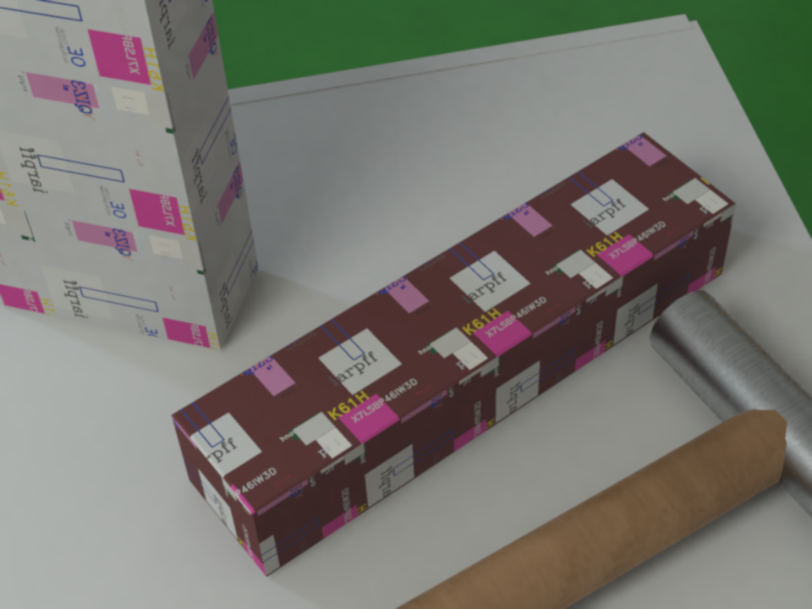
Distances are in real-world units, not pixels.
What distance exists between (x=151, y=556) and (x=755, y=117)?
2.576 ft

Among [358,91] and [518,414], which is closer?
[518,414]

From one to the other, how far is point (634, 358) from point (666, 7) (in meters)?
0.771

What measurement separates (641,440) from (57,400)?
20.1 cm

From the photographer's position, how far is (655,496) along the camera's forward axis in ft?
1.456

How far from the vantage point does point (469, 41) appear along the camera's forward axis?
1200 millimetres

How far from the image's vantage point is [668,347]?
491 mm

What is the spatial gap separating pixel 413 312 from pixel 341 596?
0.094 metres

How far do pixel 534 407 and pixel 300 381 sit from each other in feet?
0.284

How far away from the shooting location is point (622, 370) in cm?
50.7

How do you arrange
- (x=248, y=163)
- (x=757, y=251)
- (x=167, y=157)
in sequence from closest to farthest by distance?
(x=167, y=157)
(x=757, y=251)
(x=248, y=163)

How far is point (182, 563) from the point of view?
464 millimetres

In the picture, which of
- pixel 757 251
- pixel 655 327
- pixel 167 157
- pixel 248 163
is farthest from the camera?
pixel 248 163

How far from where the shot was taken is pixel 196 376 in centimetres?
51.1

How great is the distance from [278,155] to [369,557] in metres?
0.187

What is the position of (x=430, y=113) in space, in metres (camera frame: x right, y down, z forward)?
(0.010, -0.077, 0.593)

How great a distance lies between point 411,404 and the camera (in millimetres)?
452

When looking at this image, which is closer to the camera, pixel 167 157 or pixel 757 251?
pixel 167 157

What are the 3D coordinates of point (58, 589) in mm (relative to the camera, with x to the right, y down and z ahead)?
(-109, 90, 460)

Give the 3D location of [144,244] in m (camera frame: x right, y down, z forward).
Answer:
(-0.087, -0.020, 0.483)

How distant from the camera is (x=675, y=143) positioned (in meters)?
0.577

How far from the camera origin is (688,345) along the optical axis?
0.484 meters
